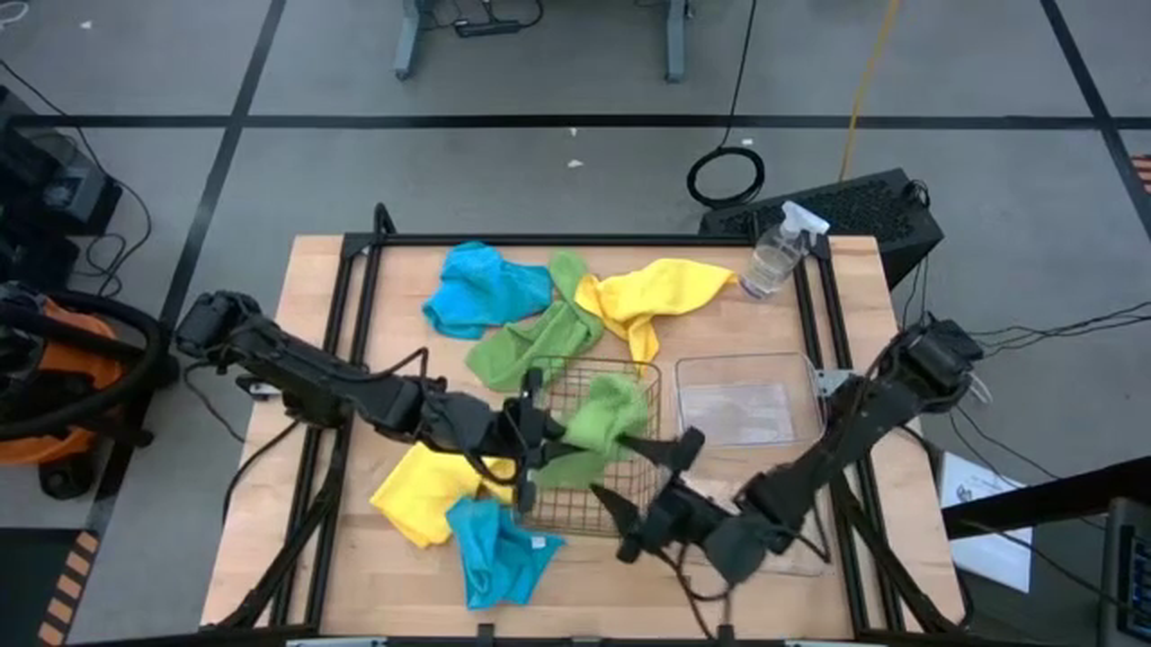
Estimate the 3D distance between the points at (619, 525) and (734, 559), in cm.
16.7
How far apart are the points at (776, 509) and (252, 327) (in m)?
0.638
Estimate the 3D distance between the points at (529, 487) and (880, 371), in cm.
43.8
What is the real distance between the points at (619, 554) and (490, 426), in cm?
22.8
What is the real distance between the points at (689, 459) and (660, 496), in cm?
7.5
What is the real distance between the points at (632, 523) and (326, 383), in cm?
41.0
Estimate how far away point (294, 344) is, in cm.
66.3
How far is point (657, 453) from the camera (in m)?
0.693
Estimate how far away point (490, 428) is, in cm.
70.5
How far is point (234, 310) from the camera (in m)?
0.695
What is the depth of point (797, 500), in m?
0.662
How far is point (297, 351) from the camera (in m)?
0.663
